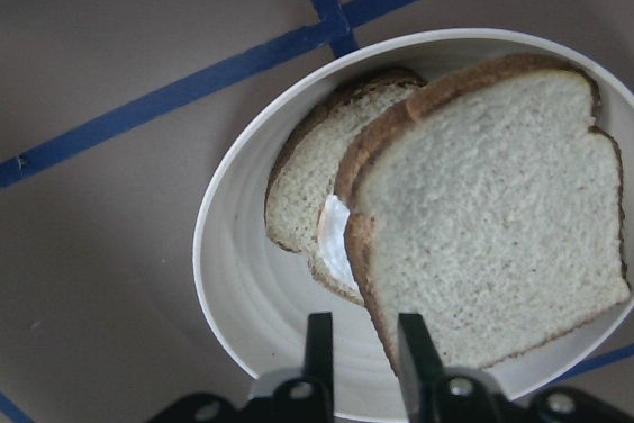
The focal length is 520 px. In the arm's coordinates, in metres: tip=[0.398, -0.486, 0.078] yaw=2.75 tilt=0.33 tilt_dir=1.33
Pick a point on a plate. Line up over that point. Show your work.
Plate: at (257, 291)
Spot straight below the gripper: (354, 285)
Gap right in the picture: about -0.040 m
Gap up in the picture: about -0.035 m
Picture right, in the arm's axes = (cos(yaw), sin(yaw)) = (cos(2.75), sin(2.75)) = (-0.924, 0.382)
Picture up, in the arm's axes = (-sin(yaw), cos(yaw)) = (-0.382, -0.924)
Move = gap right * picture right + gap up * picture up = -0.040 * (-0.924, 0.382) + (-0.035) * (-0.382, -0.924) = (0.050, 0.017) m
Target = tip + move = (0.398, -0.486) + (0.050, 0.017) = (0.448, -0.469) m
Distance to move = sqrt(0.050^2 + 0.017^2) = 0.053 m
Already lined up (within 0.02 m)? 0.053 >= 0.02, so no
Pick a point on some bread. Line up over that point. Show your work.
Bread: at (479, 188)
Spot straight below the gripper: (354, 285)
Gap right in the picture: about 0.045 m
Gap up in the picture: about 0.034 m
Picture right, in the arm's axes = (cos(yaw), sin(yaw)) = (cos(2.75), sin(2.75)) = (-0.924, 0.382)
Picture up, in the arm's axes = (-sin(yaw), cos(yaw)) = (-0.382, -0.924)
Move = gap right * picture right + gap up * picture up = 0.045 * (-0.924, 0.382) + 0.034 * (-0.382, -0.924) = (-0.055, -0.014) m
Target = tip + move = (0.398, -0.486) + (-0.055, -0.014) = (0.343, -0.500) m
Distance to move = sqrt((-0.055)^2 + (-0.014)^2) = 0.057 m
Already lined up (within 0.02 m)? 0.057 >= 0.02, so no
